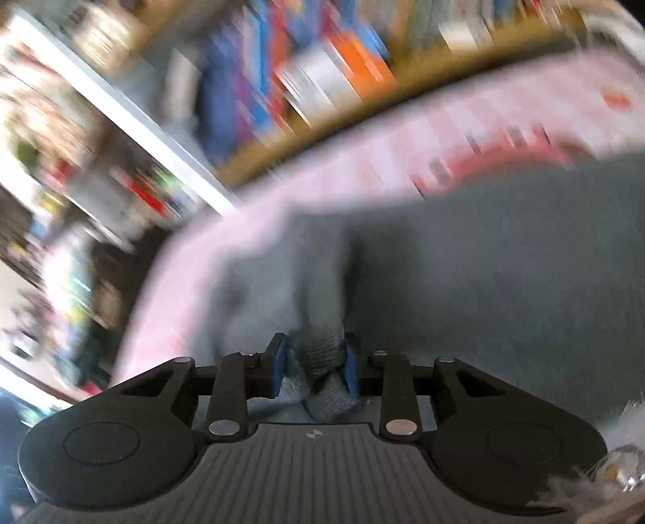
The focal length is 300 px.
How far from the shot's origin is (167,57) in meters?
0.415

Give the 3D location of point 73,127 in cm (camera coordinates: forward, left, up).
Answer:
(36.1, 42.3, 25.2)

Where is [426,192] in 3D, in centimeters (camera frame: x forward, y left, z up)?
(25.0, -10.1, 6.9)

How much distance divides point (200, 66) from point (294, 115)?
172mm

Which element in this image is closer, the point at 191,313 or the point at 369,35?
the point at 369,35

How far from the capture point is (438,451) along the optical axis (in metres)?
0.048

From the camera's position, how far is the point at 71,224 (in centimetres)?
79.3

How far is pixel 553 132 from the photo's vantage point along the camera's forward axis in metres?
0.188

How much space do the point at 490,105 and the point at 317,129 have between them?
241 mm

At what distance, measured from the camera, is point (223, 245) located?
444mm

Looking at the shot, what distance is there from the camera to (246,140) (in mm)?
490

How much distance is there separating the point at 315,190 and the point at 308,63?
176 mm

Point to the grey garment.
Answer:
(484, 282)

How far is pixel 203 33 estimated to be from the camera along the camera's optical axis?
37.7 cm

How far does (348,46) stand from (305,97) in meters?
0.095

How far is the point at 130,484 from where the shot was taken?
1.44 inches

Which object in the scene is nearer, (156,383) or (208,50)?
(156,383)

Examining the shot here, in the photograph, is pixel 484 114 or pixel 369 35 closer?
pixel 484 114
